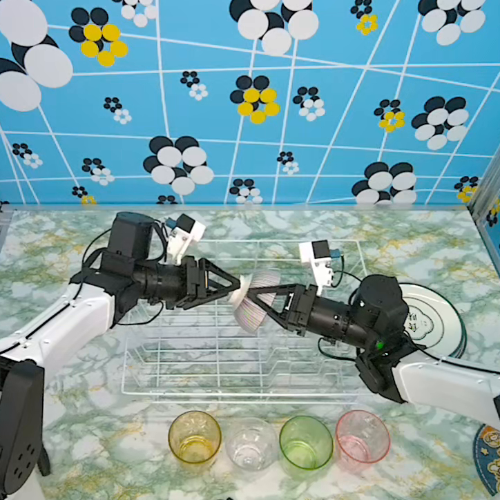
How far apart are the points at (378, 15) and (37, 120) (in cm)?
70.4
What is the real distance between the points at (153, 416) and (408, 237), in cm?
70.0
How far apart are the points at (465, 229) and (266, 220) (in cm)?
45.8
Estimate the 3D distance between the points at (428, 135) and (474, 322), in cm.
41.4
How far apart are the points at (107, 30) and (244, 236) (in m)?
0.52
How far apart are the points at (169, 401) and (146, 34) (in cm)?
67.6
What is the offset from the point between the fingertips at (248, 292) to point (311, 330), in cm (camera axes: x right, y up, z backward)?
8.9, -5.4, 4.1
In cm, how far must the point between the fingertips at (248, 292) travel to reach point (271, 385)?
21.1
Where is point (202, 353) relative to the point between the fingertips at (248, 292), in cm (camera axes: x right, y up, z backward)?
-7.5, -13.3, -18.1
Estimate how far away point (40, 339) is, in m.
0.53
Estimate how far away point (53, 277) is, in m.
1.10
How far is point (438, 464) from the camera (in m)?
0.85
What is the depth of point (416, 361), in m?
0.65
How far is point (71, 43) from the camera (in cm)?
95.5
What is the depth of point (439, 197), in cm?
124.3
